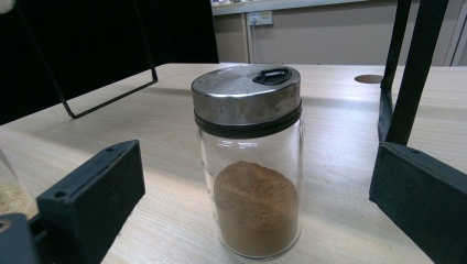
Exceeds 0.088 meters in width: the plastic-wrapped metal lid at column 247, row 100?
No
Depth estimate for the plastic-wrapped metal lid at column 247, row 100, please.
0.100 meters
